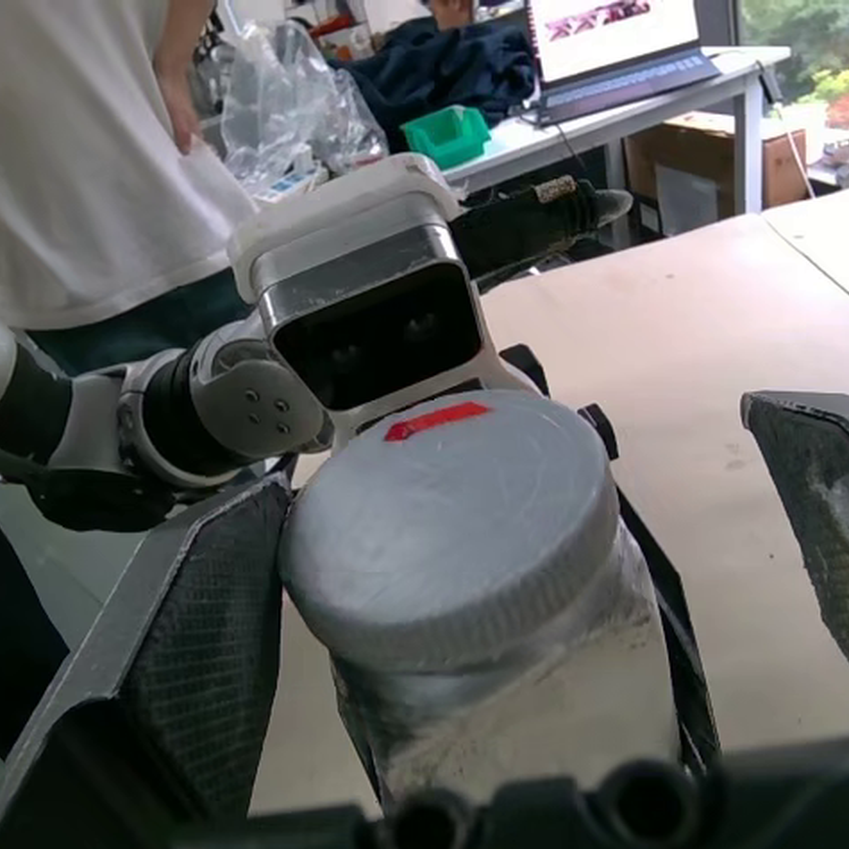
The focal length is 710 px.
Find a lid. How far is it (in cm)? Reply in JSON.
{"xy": [447, 519], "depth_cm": 9.0}
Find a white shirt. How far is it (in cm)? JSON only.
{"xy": [52, 143], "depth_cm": 94.8}
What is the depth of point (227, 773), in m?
0.071
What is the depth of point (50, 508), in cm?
31.5
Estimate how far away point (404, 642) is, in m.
0.080
